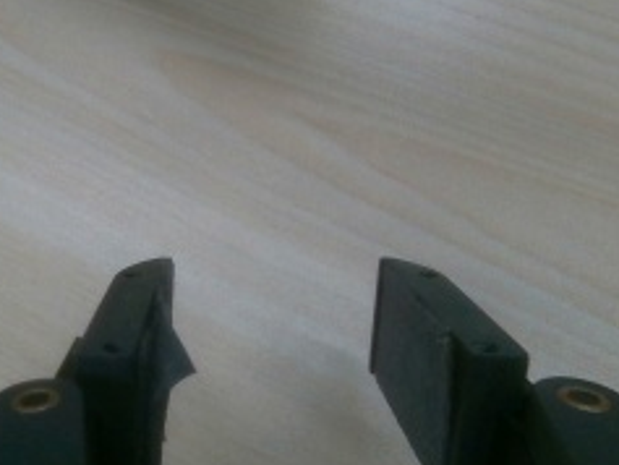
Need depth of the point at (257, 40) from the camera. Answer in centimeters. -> Roughly 17.3 cm.
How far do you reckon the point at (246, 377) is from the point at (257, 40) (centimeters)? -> Roughly 10.0 cm.
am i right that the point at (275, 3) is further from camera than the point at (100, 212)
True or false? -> True.
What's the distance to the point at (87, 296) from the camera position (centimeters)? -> Roughly 13.9 cm.
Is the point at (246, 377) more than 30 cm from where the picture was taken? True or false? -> False.
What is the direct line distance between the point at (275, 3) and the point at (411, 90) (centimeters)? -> Roughly 5.0 cm.
